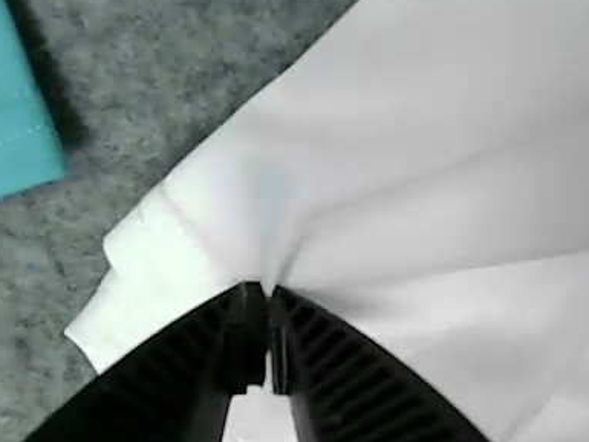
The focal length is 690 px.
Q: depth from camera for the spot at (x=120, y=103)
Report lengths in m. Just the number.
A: 0.142
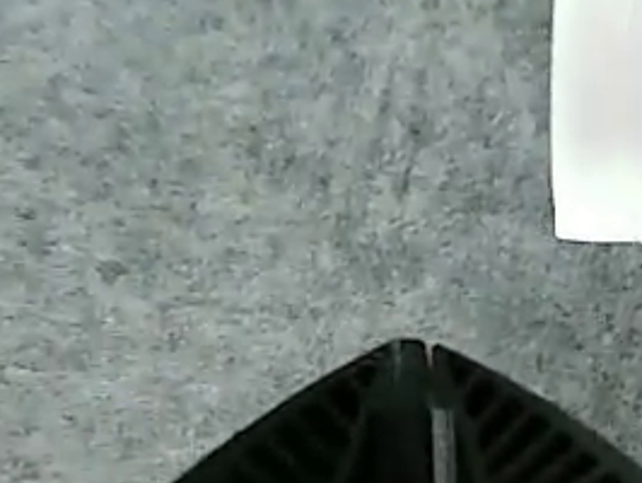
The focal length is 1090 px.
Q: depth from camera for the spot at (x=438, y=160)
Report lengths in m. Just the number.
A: 0.174
